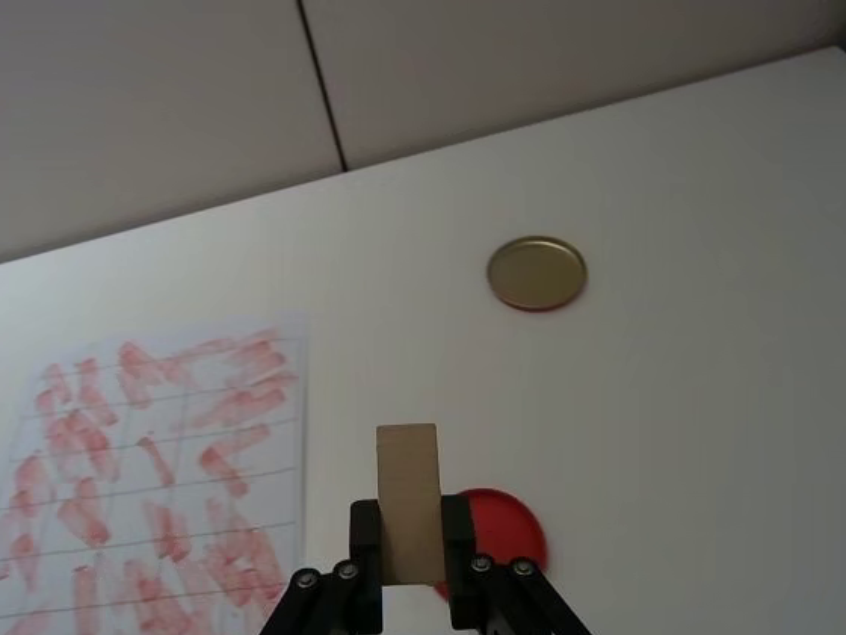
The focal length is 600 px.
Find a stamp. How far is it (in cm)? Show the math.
Position in the image: (410, 498)
Edge pixels: (405, 425), (414, 584)
Apparent span = √((414 - 405)² + (584 - 425)²) = 159 px
Real span ≈ 4.4 cm
Depth = focal length · real span / apparent span = 600 · 4.4 / 159 = 16.6 cm
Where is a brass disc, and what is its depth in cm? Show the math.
Position in the image: (538, 274)
Edge pixels: (487, 274), (588, 274)
Apparent span = 588 - 487 = 101 px
Real span ≈ 6.7 cm
Depth = focal length · real span / apparent span = 600 · 6.7 / 101 = 39.8 cm
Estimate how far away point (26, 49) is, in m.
0.40
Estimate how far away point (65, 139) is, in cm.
45.5
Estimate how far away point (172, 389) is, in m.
0.40
